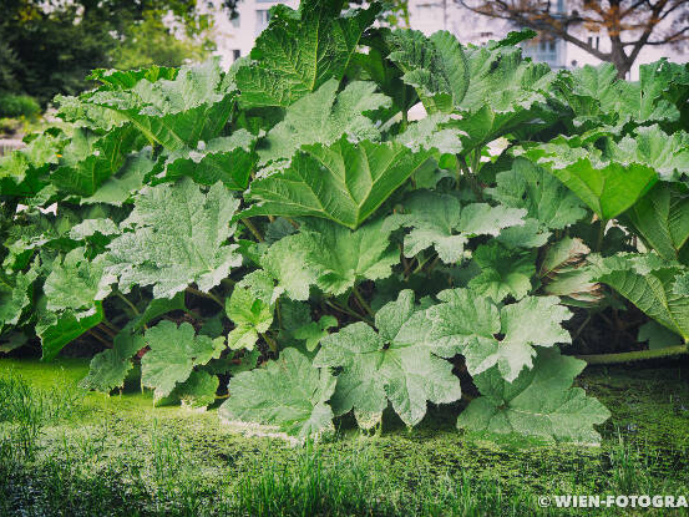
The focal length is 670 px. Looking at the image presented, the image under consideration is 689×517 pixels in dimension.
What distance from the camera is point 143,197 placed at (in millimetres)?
2221

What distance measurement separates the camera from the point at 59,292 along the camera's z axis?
2379mm

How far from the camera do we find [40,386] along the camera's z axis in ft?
7.99

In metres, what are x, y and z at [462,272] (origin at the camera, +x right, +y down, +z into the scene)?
(0.38, 0.04, 2.17)

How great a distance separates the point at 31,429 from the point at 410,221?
128cm

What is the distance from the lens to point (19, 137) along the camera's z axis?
10.3m

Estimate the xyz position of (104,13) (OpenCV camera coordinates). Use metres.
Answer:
(-5.05, -5.16, 14.26)

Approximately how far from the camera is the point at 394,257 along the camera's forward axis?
2.03 m

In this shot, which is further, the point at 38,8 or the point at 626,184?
the point at 38,8

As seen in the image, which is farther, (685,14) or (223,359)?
(685,14)

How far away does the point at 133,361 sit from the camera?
8.35ft

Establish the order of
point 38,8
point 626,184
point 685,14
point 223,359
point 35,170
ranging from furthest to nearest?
point 38,8, point 685,14, point 35,170, point 223,359, point 626,184

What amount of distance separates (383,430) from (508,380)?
17.8 inches

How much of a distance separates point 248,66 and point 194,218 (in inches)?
21.3

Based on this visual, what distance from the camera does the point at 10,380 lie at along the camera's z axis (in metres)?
2.38

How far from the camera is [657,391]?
225cm

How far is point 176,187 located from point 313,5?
0.76 metres

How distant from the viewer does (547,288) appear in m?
2.12

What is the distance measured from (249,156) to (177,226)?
326 millimetres

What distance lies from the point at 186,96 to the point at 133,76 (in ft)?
1.04

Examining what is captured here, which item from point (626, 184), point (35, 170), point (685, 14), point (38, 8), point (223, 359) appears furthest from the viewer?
point (38, 8)

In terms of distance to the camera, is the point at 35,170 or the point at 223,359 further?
the point at 35,170

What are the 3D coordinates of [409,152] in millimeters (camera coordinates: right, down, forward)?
(188, -307, 1942)
